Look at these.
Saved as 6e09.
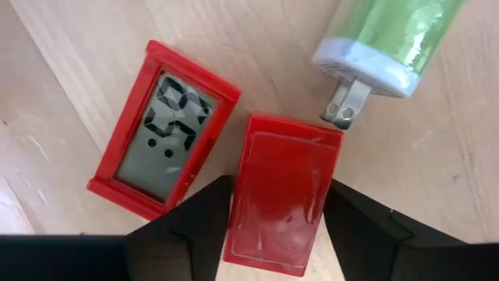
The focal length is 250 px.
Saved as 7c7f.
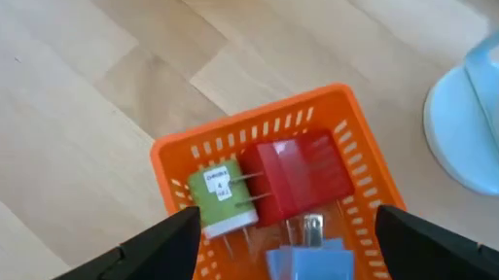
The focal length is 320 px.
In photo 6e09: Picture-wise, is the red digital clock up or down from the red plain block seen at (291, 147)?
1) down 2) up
2
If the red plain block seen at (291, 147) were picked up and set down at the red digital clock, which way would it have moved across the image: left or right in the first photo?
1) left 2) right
1
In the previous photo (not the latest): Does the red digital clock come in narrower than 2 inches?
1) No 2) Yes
2
